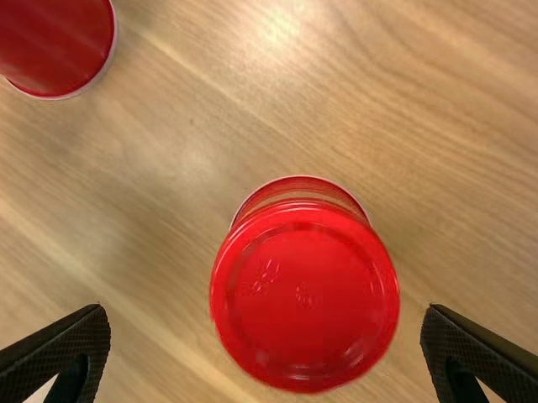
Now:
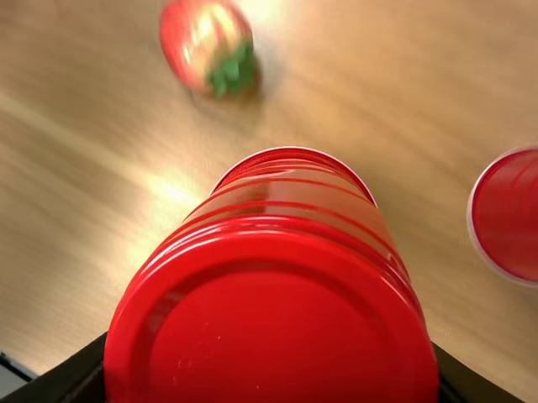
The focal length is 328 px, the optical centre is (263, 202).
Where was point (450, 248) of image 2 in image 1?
out of view
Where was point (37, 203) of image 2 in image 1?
hidden
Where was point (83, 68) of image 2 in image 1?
[146, 227]
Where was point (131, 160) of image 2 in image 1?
[189, 343]
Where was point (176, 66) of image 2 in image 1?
hidden
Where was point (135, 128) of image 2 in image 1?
[198, 310]
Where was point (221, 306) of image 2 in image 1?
moved
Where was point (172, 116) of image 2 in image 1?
hidden
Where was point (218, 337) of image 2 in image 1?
moved
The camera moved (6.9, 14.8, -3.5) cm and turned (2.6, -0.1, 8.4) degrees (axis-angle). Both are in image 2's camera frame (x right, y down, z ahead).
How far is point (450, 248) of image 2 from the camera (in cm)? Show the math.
Match in image 1: out of view, so can't triangulate
Depth ≈ 23.2 cm
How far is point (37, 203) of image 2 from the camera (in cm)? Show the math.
Match in image 1: hidden, so can't triangulate
Depth ≈ 26.3 cm
